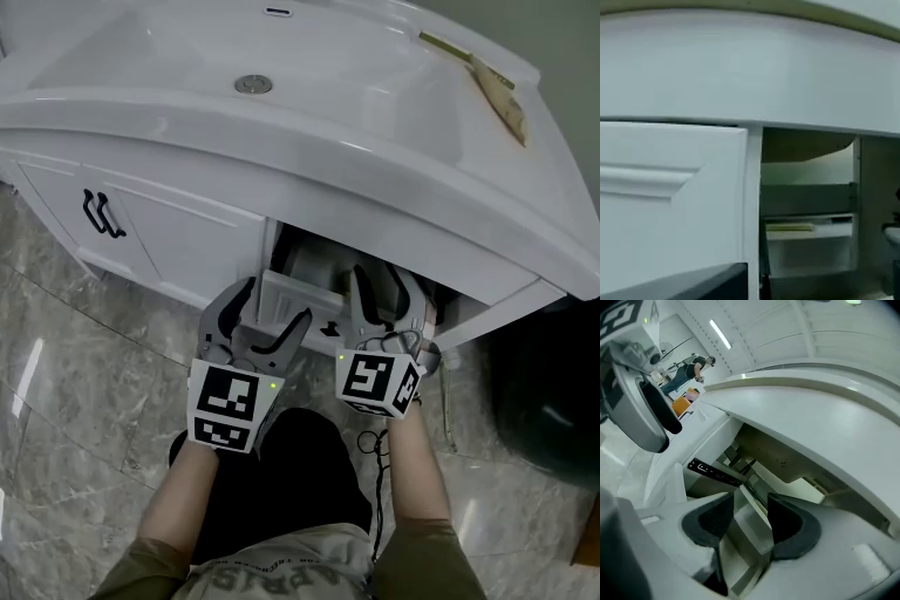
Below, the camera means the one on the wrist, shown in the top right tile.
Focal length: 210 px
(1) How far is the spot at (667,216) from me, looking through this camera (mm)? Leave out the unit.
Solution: 139
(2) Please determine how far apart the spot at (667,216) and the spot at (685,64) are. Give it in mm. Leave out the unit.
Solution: 101
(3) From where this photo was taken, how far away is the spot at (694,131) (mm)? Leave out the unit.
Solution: 142
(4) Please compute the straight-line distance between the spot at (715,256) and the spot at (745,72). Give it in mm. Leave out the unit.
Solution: 124
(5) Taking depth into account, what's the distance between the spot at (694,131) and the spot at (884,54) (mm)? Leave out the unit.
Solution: 159
